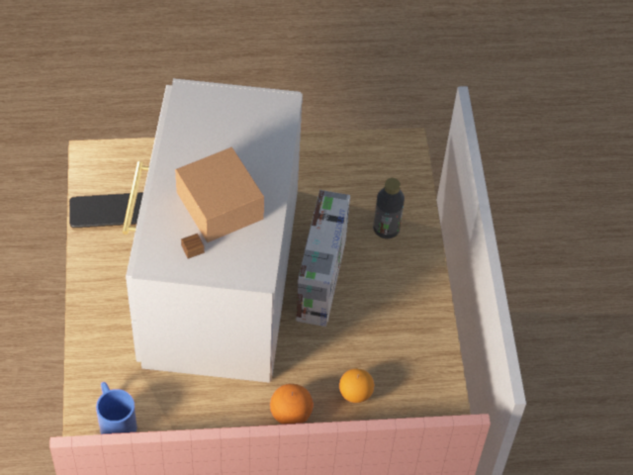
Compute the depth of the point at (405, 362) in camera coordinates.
2.70 meters

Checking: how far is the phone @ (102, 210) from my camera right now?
2.86 meters

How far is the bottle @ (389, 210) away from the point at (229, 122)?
0.37 meters

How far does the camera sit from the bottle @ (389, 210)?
2.78 meters

